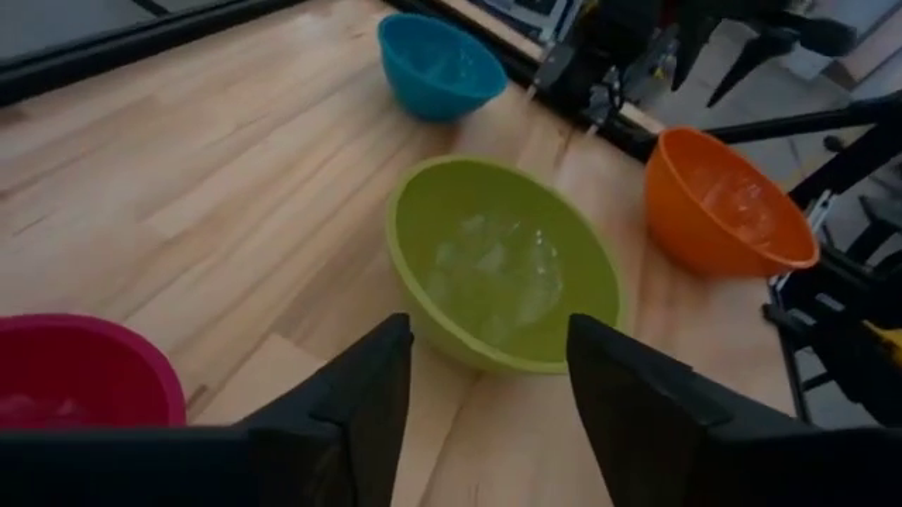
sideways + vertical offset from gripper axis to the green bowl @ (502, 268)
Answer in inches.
right by 1.2 inches, down by 3.4 inches

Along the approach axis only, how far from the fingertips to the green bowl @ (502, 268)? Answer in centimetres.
~27.0 centimetres

